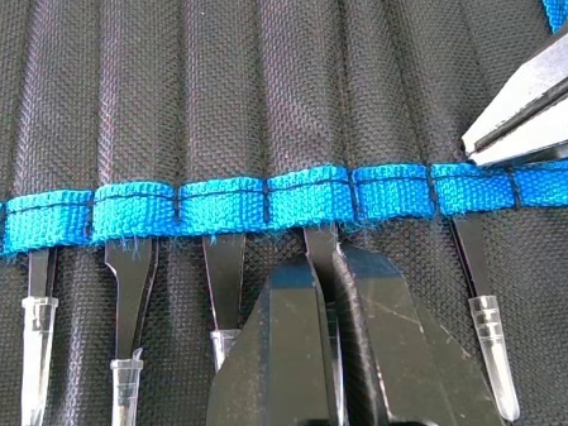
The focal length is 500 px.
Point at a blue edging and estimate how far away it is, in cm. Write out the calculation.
Pixel: (324, 194)
Endpoints: (240, 177), (245, 230)
Span in pixels = √((245 − 240)² + (230 − 177)²) = 53 px
Actual span ≈ 1.2 cm
Distance from the camera = focal length × actual span ÷ span in pixels = 500 × 1.2 ÷ 53 = 11.3 cm
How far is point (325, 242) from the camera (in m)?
0.10
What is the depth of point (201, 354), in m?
0.10
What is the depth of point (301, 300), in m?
0.07
